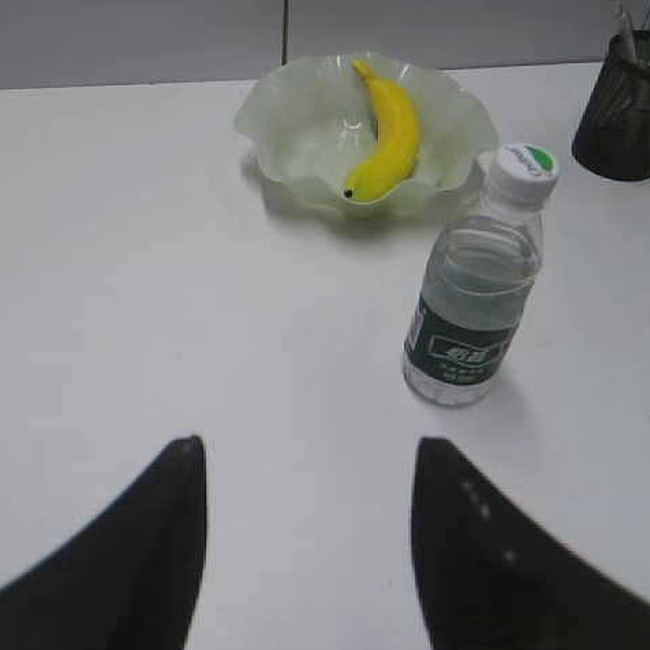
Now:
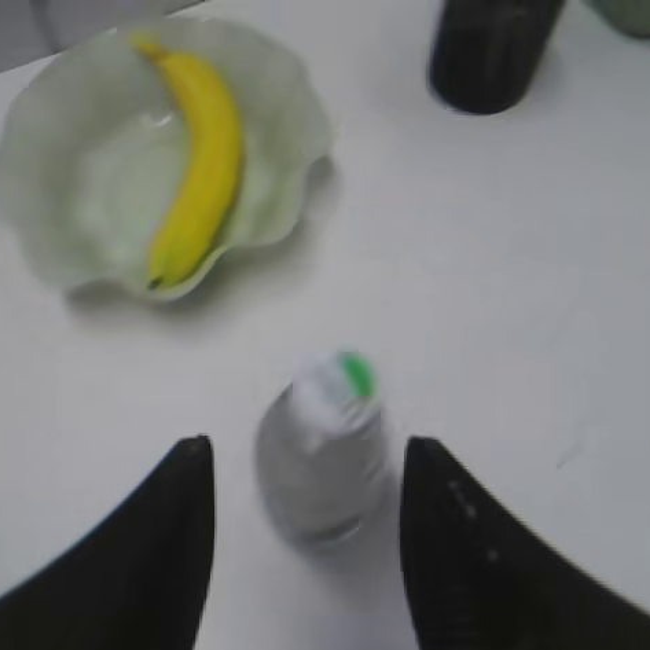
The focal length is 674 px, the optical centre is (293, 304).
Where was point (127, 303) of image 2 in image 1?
[307, 224]
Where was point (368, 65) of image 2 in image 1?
[524, 129]
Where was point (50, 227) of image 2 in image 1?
[266, 158]
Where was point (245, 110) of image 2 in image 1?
[425, 129]
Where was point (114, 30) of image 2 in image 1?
[344, 54]
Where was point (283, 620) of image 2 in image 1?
[396, 446]
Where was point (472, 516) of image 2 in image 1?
on the gripper
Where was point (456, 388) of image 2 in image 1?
[569, 334]
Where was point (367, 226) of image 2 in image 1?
hidden
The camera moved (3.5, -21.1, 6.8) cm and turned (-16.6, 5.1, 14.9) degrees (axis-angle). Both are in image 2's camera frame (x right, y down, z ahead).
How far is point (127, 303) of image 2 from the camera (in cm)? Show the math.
Match in image 1: (307, 224)
Lens distortion: small
With the camera's turn undone = (307, 224) rotated by (16.6, -5.1, -14.9) degrees = (196, 21)
Parallax in y = 21 - 303 = -282 px
Pixels from centre = 21 - 304 = -283 px
Depth = (focal length * move down - pixels from centre * move ahead) / parallax = (674 * (-21.1) - (-283) * 6.8) / (-282) = (-14221.4 - (-1924.4)) / (-282) = -12297 / (-282) = 43.6 cm
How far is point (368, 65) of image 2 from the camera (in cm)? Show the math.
Match in image 1: (524, 129)
Lens distortion: small
With the camera's turn undone = (524, 129) rotated by (16.6, -5.1, -14.9) degrees = (401, -149)
Parallax in y = -149 - 65 = -214 px
Pixels from centre = -149 - 304 = -453 px
Depth = (focal length * move down - pixels from centre * move ahead) / parallax = (674 * (-21.1) - (-453) * 6.8) / (-214) = (-14221.4 - (-3080.4)) / (-214) = -11141 / (-214) = 52.1 cm
